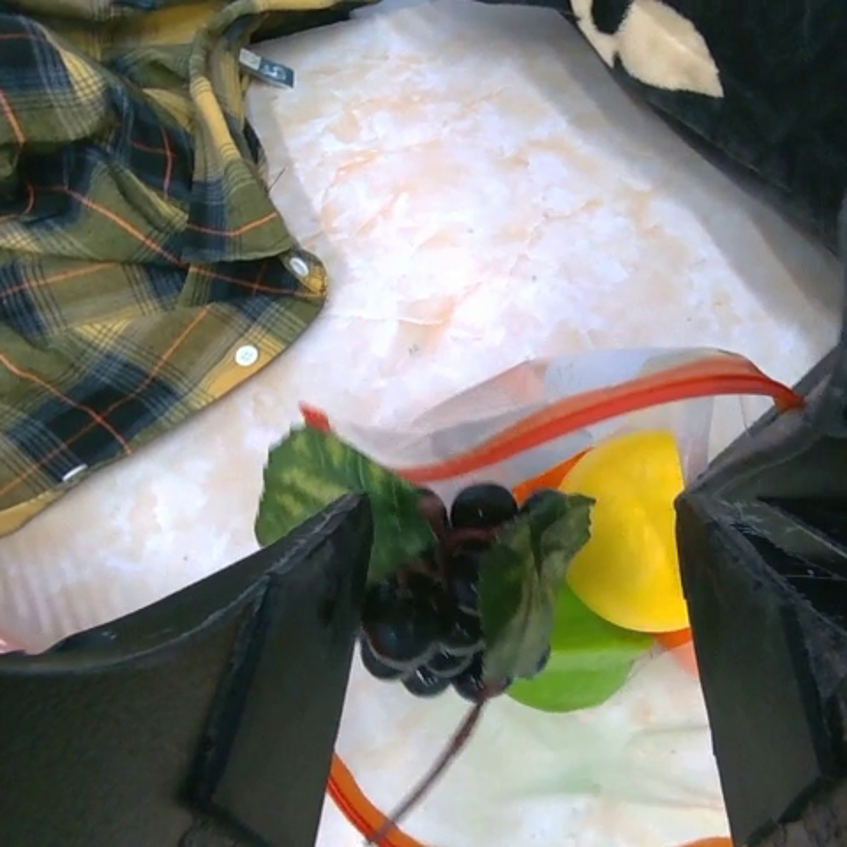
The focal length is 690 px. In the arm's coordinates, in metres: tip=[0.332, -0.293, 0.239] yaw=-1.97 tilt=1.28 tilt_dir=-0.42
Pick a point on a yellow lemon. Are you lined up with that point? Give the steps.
Yellow lemon: pixel (623, 574)
Spot straight below the gripper: (523, 523)
Offset right in the picture ≈ 0.042 m
Offset up in the picture ≈ 0.009 m (measured in the arm's xy plane; from this camera angle, the point appears below the landing spot)
Picture right, in the arm's axes = (cos(yaw), sin(yaw)) = (cos(-1.97), sin(-1.97)) = (-0.389, -0.921)
Picture up, in the arm's axes = (-sin(yaw), cos(yaw)) = (0.921, -0.389)
Move = offset right * picture right + offset up * picture up = 0.042 * (-0.389, -0.921) + 0.009 * (0.921, -0.389) = (-0.008, -0.042) m
Goal = tip + move = (0.332, -0.293) + (-0.008, -0.042) = (0.324, -0.335) m
Length of the move = sqrt((-0.008)^2 + (-0.042)^2) = 0.043 m
Lined up (within 0.02 m)? 0.043 >= 0.02, so no
